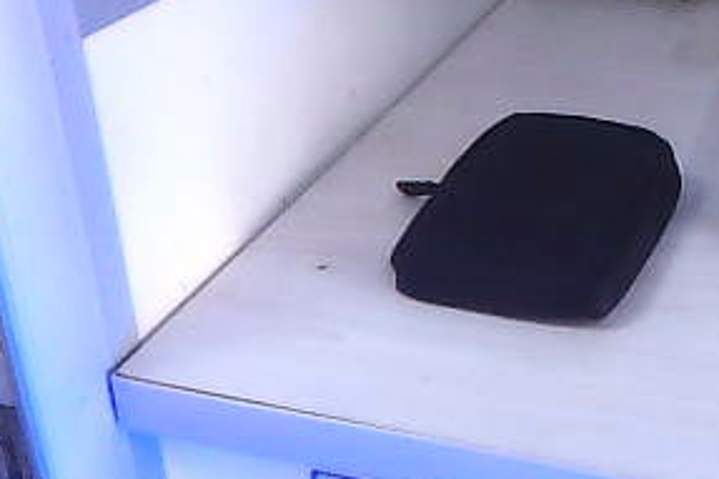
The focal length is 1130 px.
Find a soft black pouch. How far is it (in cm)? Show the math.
Position in the image: (542, 224)
Edges: (430, 200), (660, 233)
Apparent size = sqrt((660 - 430)^2 + (233 - 200)^2) = 232 px
True size: about 10.5 cm
Distance = focal length * true size / apparent size = 1130 * 10.5 / 232 = 51.1 cm
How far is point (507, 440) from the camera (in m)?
0.41
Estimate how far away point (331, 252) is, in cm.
52.3
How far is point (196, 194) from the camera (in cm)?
49.2
